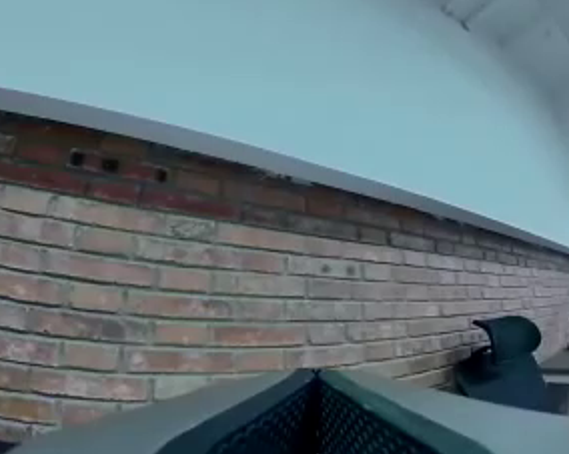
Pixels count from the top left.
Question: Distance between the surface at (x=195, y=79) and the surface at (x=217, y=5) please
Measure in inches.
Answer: 11.7

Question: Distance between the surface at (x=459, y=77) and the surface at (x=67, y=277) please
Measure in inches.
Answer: 72.4

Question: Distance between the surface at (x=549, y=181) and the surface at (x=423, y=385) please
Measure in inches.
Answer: 74.5

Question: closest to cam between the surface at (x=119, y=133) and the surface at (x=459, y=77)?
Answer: surface at (x=119, y=133)

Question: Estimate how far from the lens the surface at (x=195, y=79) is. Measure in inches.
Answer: 26.3

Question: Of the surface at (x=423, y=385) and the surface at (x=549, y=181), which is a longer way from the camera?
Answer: surface at (x=549, y=181)

